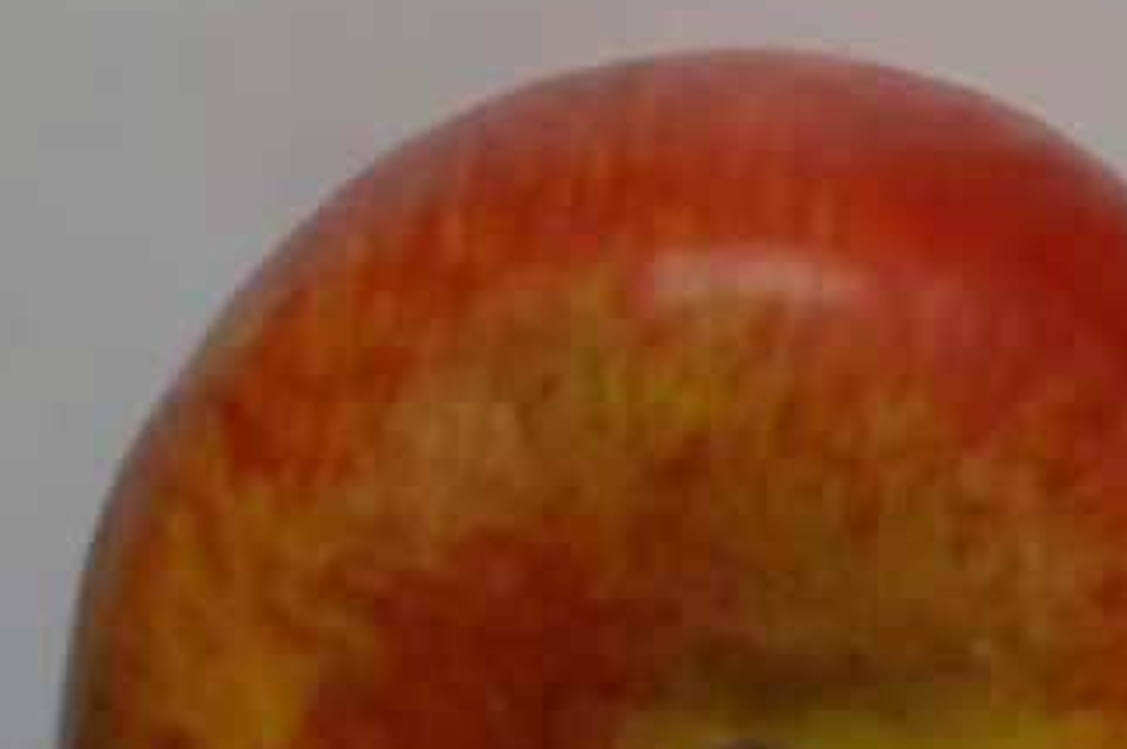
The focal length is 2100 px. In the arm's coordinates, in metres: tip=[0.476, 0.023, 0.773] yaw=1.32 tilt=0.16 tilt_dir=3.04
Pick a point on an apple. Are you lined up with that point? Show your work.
Apple: pixel (715, 470)
Where the gripper would land: (839, 678)
Error right in the picture ≈ -0.006 m
Error up in the picture ≈ 0.016 m
Picture right, in the arm's axes = (cos(yaw), sin(yaw)) = (cos(1.32), sin(1.32)) = (0.248, 0.969)
Picture up, in the arm's axes = (-sin(yaw), cos(yaw)) = (-0.969, 0.248)
Move = error right * picture right + error up * picture up = -0.006 * (0.248, 0.969) + 0.016 * (-0.969, 0.248) = (-0.017, -0.002) m
Target = tip + move = (0.476, 0.023) + (-0.017, -0.002) = (0.459, 0.021) m
Distance to move = sqrt((-0.017)^2 + (-0.002)^2) = 0.017 m
Lined up (within 0.02 m)? 0.017 < 0.02, so yes
